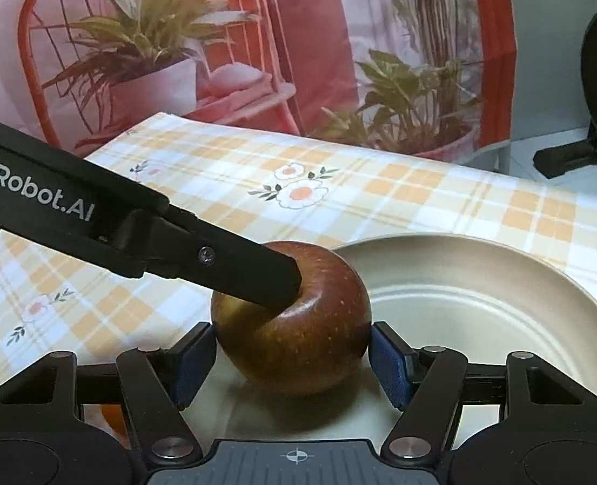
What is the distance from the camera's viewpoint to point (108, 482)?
4.6 cm

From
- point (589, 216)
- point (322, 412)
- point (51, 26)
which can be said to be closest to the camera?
point (322, 412)

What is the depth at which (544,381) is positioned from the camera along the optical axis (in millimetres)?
74

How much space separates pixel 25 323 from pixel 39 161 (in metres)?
0.265

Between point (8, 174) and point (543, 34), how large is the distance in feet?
4.432

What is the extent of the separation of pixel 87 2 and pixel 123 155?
0.262m

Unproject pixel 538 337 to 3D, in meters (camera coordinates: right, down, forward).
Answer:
(0.111, 0.044, 0.159)

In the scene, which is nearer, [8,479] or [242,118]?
[8,479]

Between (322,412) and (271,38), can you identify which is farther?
(271,38)

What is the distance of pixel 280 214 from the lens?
29.6cm

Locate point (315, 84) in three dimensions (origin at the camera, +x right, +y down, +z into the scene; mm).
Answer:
(29, -272, 658)

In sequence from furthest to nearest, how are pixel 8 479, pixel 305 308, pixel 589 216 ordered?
1. pixel 589 216
2. pixel 305 308
3. pixel 8 479

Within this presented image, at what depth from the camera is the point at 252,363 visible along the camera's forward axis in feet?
0.425

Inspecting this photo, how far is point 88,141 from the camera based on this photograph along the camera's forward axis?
23.03 inches

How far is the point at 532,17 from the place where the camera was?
0.913 metres

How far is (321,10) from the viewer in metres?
0.580

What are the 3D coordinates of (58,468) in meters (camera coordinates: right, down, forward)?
(-0.036, 0.034, 0.046)

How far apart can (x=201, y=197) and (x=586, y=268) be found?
0.296 metres

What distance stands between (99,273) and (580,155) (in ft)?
4.226

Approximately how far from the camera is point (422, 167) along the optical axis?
313 millimetres

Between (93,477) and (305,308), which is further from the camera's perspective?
(305,308)

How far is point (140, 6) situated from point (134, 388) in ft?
1.956

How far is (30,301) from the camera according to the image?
0.913ft
